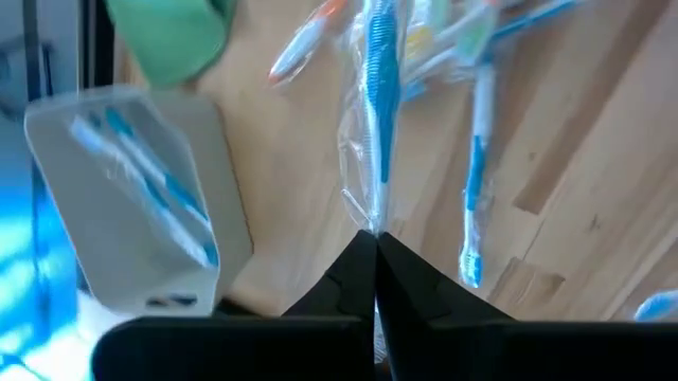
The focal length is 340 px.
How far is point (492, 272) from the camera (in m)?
0.29
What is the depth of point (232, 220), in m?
0.31
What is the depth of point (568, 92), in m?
0.23
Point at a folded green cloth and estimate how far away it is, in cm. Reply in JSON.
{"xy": [170, 38], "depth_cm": 28.9}
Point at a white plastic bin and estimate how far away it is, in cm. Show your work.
Pixel: (95, 217)
Edges: (63, 223), (234, 180)
Apparent size = √((234 − 63)² + (223 − 180)²) = 176 px
Physical size ≈ 15.2 cm
Depth = focal length × physical size / apparent size = 340 × 15.2 / 176 = 29.4 cm
